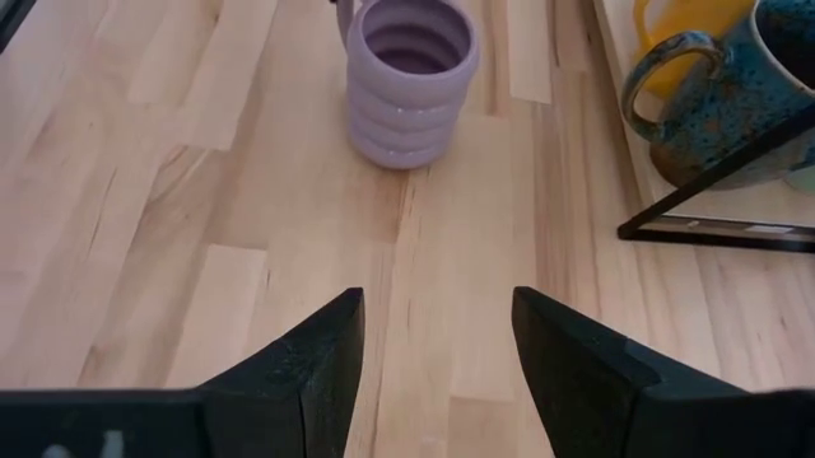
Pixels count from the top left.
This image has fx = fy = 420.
### If the lilac mug at (409,37) were shoved sideways into the handle at (689,42), which side of the lilac mug at (409,37) would take the hit, right or left, as the camera sees it?
right

### If this image were projected onto a thin translucent screen, which side of the lilac mug at (409,37) would the blue mug at (745,88) seem to be on, left or right, to someone standing behind the screen?
left

### Starting at the middle of the photo, does the path to the handle at (689,42) head towards or away from the right border?
towards

